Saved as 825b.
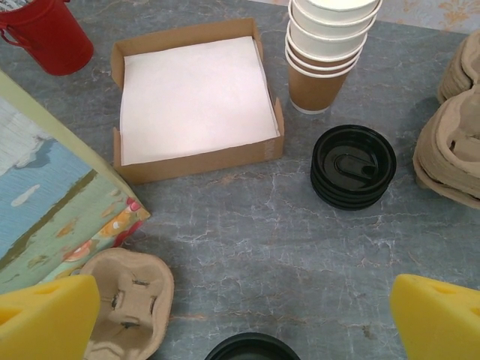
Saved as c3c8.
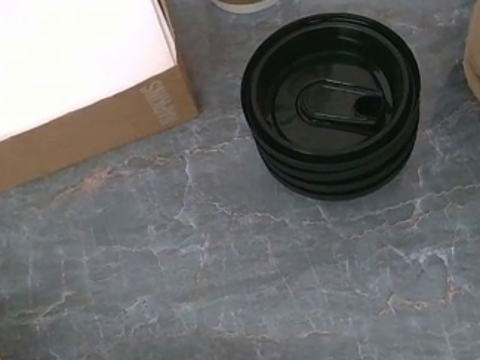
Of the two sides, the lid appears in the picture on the right.
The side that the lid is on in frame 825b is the right.
